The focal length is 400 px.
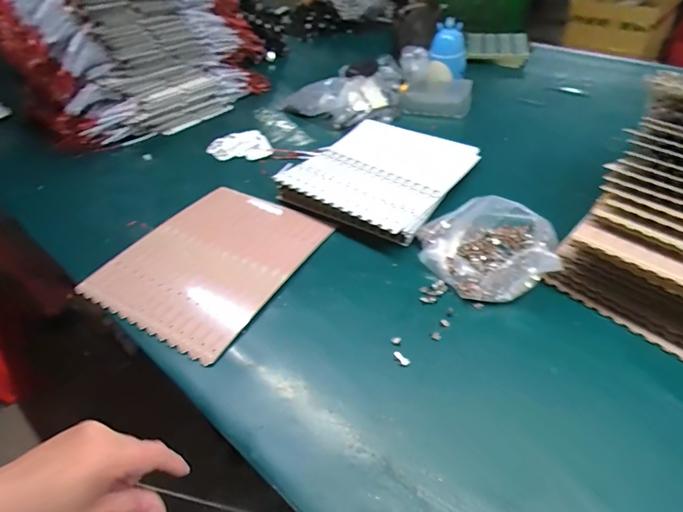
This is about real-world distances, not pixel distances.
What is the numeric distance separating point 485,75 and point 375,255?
0.651m

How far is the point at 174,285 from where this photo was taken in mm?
521

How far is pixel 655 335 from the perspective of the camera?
44.6cm

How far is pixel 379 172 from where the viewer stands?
0.687 m

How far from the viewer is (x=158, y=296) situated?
50.9 centimetres

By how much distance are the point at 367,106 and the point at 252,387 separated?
65.2cm

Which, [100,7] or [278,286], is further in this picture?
[100,7]

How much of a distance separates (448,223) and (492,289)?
0.127 meters

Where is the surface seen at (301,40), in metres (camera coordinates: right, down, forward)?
(-0.131, -0.702, 1.292)

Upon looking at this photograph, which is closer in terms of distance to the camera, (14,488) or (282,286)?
(14,488)

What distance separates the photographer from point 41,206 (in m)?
0.936

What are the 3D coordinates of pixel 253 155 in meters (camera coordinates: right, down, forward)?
(-0.177, -0.202, 0.797)

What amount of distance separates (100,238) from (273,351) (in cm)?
82.8

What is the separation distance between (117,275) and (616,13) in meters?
2.536

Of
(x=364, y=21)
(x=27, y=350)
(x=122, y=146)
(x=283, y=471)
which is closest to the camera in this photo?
(x=283, y=471)

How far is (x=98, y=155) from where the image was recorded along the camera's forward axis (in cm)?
80.3

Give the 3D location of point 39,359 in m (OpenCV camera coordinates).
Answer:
(-0.844, 0.291, 1.110)

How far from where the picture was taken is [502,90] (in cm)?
91.6

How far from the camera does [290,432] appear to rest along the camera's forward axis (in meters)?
0.392

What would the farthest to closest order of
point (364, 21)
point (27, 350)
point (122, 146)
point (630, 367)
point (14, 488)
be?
point (364, 21) > point (27, 350) > point (122, 146) > point (630, 367) > point (14, 488)

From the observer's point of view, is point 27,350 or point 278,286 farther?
point 27,350

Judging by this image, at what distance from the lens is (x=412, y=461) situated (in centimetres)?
37.0

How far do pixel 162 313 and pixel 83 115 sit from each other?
0.583 metres
